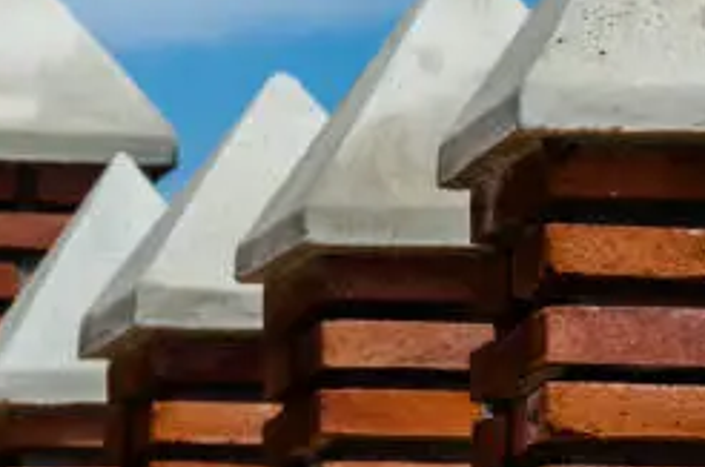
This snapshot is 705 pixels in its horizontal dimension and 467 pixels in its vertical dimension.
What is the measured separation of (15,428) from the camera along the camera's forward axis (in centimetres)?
1527

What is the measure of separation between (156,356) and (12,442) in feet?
6.24

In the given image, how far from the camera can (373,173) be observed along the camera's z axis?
38.5 feet

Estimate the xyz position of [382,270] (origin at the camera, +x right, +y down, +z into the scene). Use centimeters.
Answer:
(4, 5, 1181)

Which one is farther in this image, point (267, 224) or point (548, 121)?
point (267, 224)

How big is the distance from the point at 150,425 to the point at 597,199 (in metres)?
3.33

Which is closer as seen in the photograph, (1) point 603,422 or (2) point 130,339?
(1) point 603,422

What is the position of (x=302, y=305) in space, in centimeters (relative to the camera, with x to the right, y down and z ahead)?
(-7, 10, 1200)

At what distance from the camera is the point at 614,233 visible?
10221mm

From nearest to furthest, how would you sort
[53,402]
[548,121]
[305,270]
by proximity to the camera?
[548,121], [305,270], [53,402]

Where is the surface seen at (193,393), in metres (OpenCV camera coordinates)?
(-0.25, 0.25, 13.46)

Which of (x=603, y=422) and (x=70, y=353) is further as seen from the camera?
(x=70, y=353)

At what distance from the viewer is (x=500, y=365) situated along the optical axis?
1062cm

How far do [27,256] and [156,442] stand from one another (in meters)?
3.95

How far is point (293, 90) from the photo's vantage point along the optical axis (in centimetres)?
1372

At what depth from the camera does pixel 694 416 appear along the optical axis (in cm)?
1022

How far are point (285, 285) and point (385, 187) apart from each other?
53 centimetres

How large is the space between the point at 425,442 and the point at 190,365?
1.54 m

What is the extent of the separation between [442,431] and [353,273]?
261 mm

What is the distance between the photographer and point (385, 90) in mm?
11816

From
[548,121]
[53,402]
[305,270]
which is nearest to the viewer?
[548,121]

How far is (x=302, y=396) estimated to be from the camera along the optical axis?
12.1 meters

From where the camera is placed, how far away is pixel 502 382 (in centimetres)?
1058
